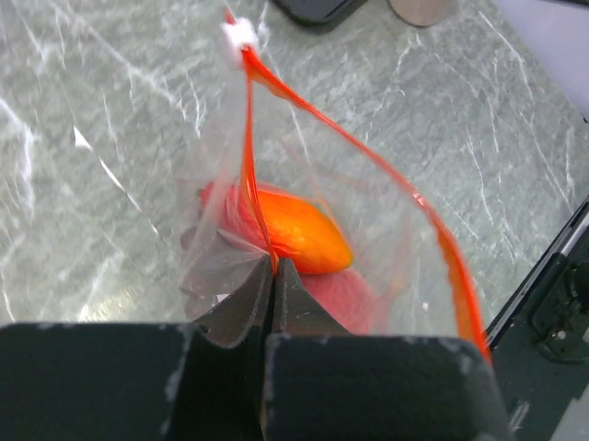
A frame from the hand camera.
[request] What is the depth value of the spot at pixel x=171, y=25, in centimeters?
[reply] Approximately 37.6 cm.
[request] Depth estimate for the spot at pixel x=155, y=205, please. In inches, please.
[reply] I'd say 13.1 in.
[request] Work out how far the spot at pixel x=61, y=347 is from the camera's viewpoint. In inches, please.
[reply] I'd say 1.3 in.
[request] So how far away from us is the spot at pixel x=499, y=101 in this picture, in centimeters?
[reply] The spot at pixel x=499, y=101 sits about 50.2 cm away.
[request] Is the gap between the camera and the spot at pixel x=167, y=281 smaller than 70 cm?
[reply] Yep.
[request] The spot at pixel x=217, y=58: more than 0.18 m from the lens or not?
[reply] Yep.
